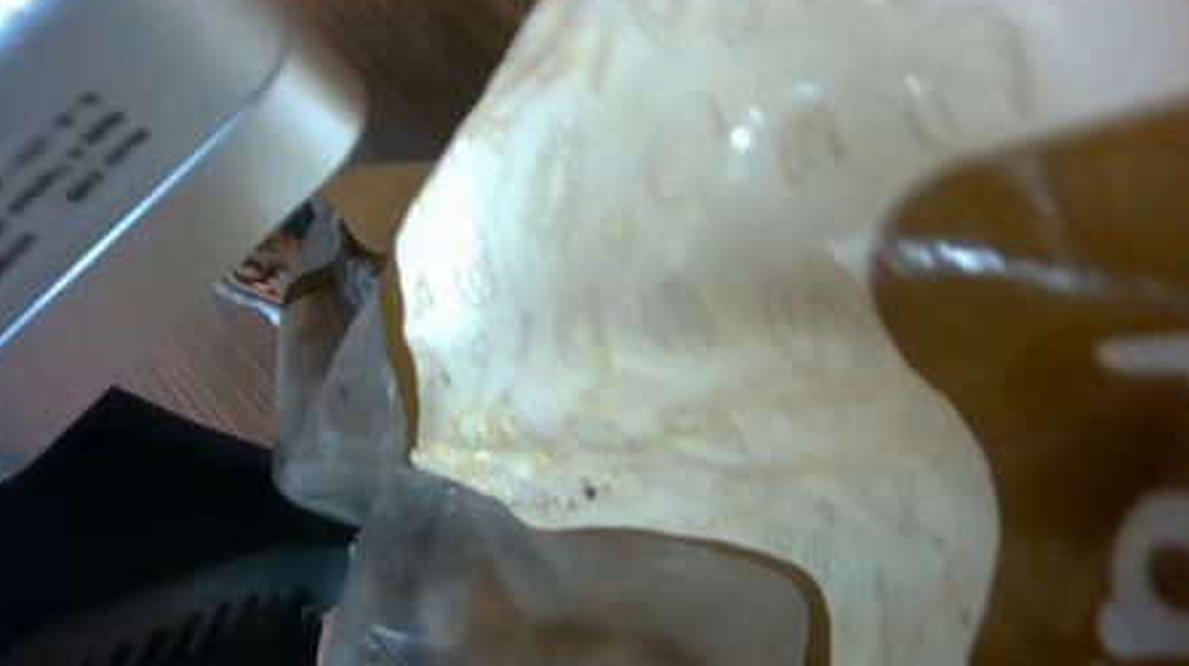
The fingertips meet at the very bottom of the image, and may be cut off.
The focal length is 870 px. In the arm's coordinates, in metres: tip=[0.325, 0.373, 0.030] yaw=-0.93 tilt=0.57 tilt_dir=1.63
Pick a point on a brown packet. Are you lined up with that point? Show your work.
Brown packet: at (910, 358)
Where the gripper would land: (728, 584)
Error right in the picture ≈ 0.021 m
Error up in the picture ≈ 0.031 m
Picture right, in the arm's axes = (cos(yaw), sin(yaw)) = (cos(-0.93), sin(-0.93)) = (0.598, -0.802)
Picture up, in the arm's axes = (-sin(yaw), cos(yaw)) = (0.802, 0.598)
Move = error right * picture right + error up * picture up = 0.021 * (0.598, -0.802) + 0.031 * (0.802, 0.598) = (0.037, 0.002) m
Target = tip + move = (0.325, 0.373) + (0.037, 0.002) = (0.362, 0.375) m
Distance to move = sqrt(0.037^2 + 0.002^2) = 0.037 m
Lined up (within 0.02 m)? 0.037 >= 0.02, so no
